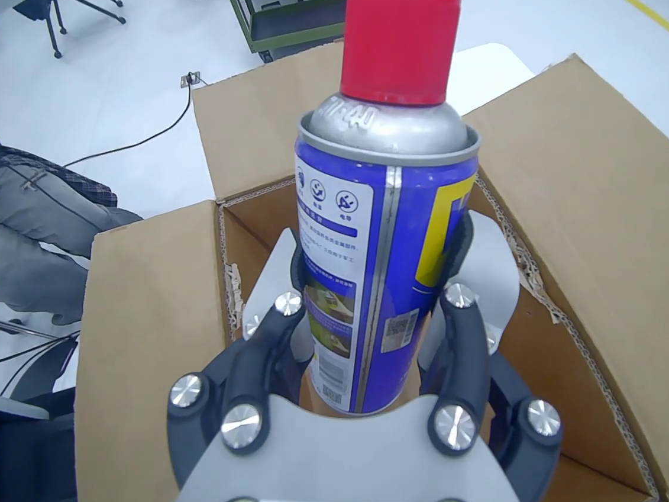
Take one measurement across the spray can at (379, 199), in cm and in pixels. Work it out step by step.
Physical size ≈ 5.7 cm
Edges: (296, 193), (466, 206)
Size in the image = sqrt((466 - 296)^2 + (206 - 193)^2) = 170 px
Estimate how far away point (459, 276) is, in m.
0.088
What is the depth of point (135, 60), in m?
1.558
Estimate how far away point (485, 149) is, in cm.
23.5
